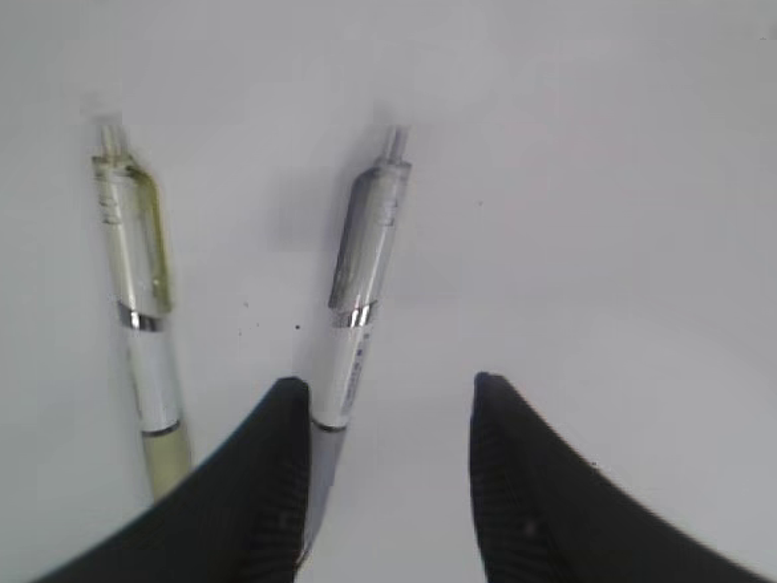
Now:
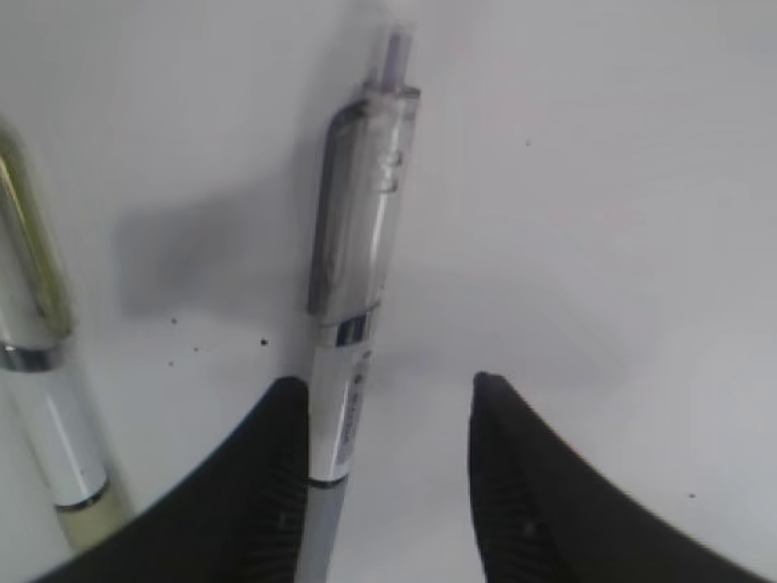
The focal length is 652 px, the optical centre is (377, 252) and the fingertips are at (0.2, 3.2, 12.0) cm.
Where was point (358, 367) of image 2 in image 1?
[360, 344]
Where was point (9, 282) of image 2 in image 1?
[140, 270]
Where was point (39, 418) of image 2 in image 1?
[142, 366]
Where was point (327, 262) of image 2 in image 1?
[344, 271]
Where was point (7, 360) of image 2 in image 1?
[129, 321]
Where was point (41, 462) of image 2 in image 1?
[138, 398]
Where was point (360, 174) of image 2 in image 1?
[371, 213]
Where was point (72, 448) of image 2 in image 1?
[160, 390]
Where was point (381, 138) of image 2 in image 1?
[386, 191]
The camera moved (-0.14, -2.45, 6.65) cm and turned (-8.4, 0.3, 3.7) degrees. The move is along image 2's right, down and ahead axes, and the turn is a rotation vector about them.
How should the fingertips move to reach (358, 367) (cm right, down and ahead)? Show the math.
Same point in image 1: (360, 344)
Lens distortion: small
Corrected for the turn = (360, 344) rotated by (8.4, -0.3, -3.7) degrees = (360, 249)
Parallax in y = 249 − 367 = -118 px
Pixels from centre = 249 − 252 = -3 px
Depth = (focal length × move down − pixels from centre × move ahead) ÷ parallax = (652 × (-2.45) − (-3) × 6.65) ÷ (-118) = (-1597.4 − (-19.95)) ÷ (-118) = -1577.45 ÷ (-118) = 13.4 cm
Right of the camera = (x − centre x) × depth ÷ focal length = (358 − 377) × 13.4 ÷ 652 = -0.4 cm
Down from the camera = (y − centre y) × depth ÷ focal length = (367 − 252) × 13.4 ÷ 652 = 2.4 cm
From the fingertips = (right, down, depth) − fingertips = (-0.4, 2.4, 13.4) − (0.2, 3.2, 12.0) = (-0.6, -0.8, 1.4) cm
If I closed now, would that point be between the fingertips? no
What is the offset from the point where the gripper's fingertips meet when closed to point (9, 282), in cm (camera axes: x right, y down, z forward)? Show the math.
Same point in image 1: (140, 270)
Lens distortion: small
Corrected for the turn = (140, 270) rotated by (8.4, -0.3, -3.7) degrees = (133, 190)
Parallax in x = 133 − 9 = 124 px
Pixels from centre = 133 − 377 = -244 px
Depth = (focal length × move right − pixels from centre × move ahead) ÷ parallax = (652 × (-0.14) − (-244) × 6.65) ÷ 124 = (-91.28 − (-1622.6)) ÷ 124 = 1531.32 ÷ 124 = 12.3 cm
Right of the camera = (x − centre x) × depth ÷ focal length = (9 − 377) × 12.3 ÷ 652 = -6.9 cm
Down from the camera = (y − centre y) × depth ÷ focal length = (282 − 252) × 12.3 ÷ 652 = 0.6 cm
From the fingertips = (right, down, depth) − fingertips = (-6.9, 0.6, 12.3) − (0.2, 3.2, 12.0) = (-7.1, -2.6, 0.3) cm
If I closed now, would that point be between the fingertips? no
